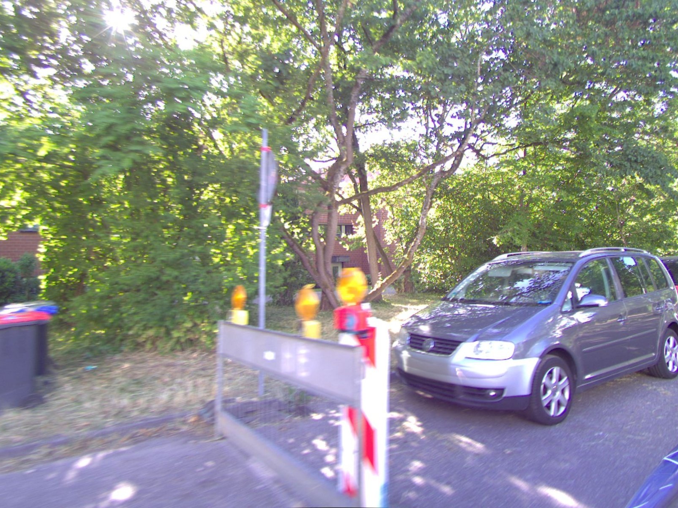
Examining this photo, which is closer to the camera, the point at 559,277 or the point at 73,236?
the point at 559,277

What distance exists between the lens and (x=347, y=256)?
26.4m

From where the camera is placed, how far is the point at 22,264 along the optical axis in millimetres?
16054

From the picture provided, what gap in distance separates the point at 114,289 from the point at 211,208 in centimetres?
203

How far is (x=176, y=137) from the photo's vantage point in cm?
494

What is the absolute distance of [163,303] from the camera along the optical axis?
5.55 m

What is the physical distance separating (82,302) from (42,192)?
1922 millimetres

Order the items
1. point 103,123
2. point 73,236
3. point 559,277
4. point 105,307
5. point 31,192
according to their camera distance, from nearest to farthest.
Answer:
point 103,123 → point 559,277 → point 31,192 → point 105,307 → point 73,236

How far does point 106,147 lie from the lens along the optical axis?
4.42 metres

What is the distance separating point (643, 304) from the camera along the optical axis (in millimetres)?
4935

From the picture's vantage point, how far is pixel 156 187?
18.4ft

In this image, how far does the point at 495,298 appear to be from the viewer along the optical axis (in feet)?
15.6

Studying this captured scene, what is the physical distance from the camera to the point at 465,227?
16.6 meters

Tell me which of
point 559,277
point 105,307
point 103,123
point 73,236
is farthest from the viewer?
point 73,236

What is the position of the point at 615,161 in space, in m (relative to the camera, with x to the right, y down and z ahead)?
(5.97, -1.92, 9.02)

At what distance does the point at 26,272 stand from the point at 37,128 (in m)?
14.3

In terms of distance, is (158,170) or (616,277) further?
(158,170)

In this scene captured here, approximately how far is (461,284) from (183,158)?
3918mm

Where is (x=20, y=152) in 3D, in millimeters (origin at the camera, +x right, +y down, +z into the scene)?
(-3927, -1203, 5183)

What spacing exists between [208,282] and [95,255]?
2591 mm

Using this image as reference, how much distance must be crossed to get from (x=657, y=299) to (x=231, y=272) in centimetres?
545

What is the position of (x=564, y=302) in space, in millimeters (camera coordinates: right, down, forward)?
(2250, 466, 4203)

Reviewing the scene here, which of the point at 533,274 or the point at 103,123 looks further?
the point at 533,274
